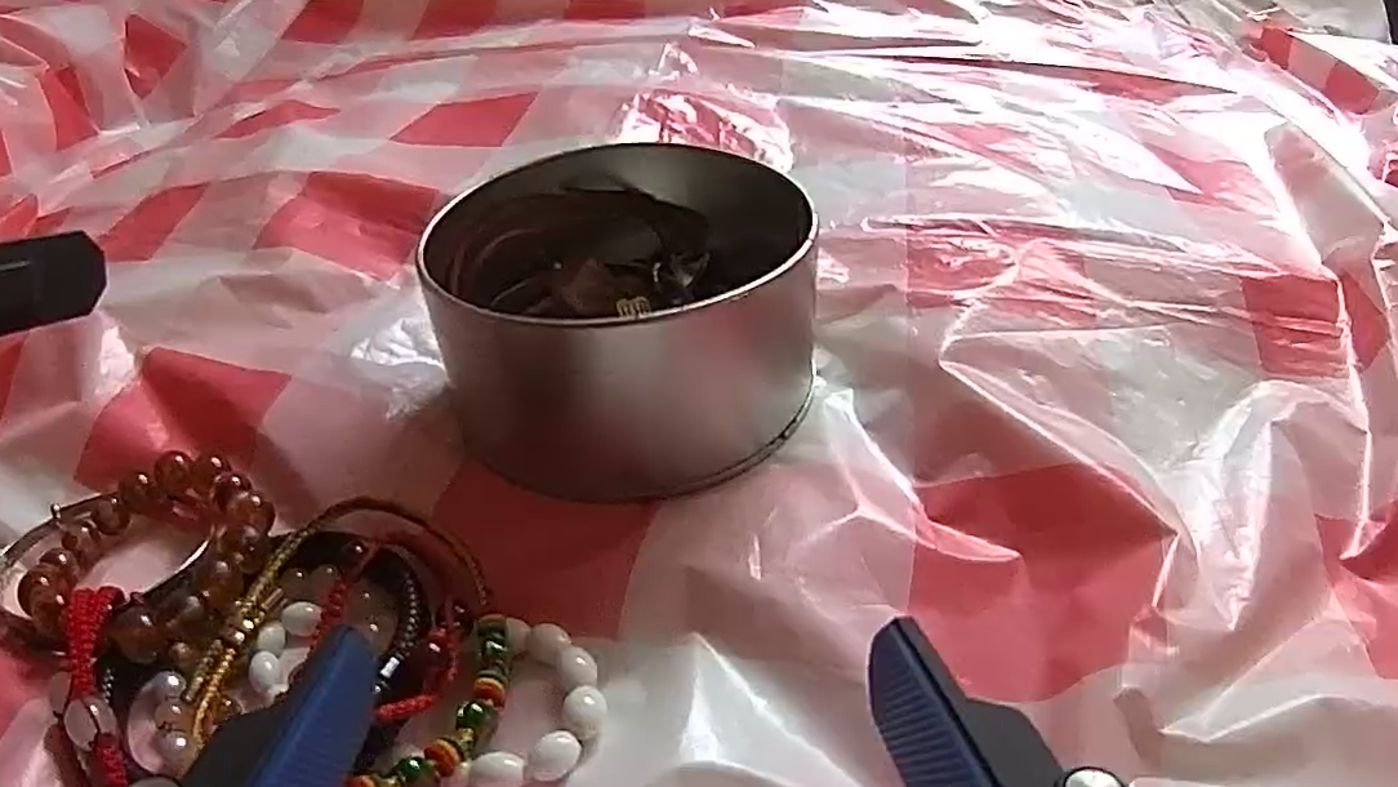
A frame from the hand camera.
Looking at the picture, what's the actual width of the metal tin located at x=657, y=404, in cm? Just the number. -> 8.7
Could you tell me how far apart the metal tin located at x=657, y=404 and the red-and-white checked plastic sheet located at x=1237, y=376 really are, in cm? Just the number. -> 16.4
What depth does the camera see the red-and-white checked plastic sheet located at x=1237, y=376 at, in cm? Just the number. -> 17.2
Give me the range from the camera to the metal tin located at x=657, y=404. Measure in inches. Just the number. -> 6.6
